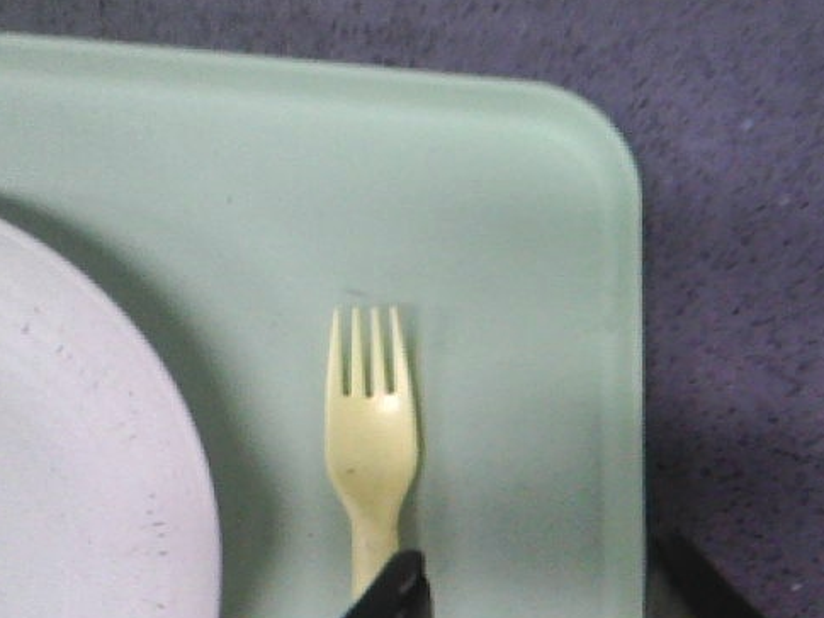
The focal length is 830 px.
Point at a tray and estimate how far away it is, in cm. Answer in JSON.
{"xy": [240, 194], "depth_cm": 24.3}
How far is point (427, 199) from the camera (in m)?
0.252
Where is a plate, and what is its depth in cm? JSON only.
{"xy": [104, 508], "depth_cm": 22.3}
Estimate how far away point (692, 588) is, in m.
0.097
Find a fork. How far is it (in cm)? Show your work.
Position in the image: (372, 447)
Endpoints: (325, 455), (416, 449)
Size in the image = √((416 − 325)² + (455 − 449)²) = 91 px
Physical size ≈ 2.5 cm
Distance = focal length × physical size / size in the image = 830 × 2.5 / 91 = 22.8 cm
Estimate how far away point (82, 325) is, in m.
0.214
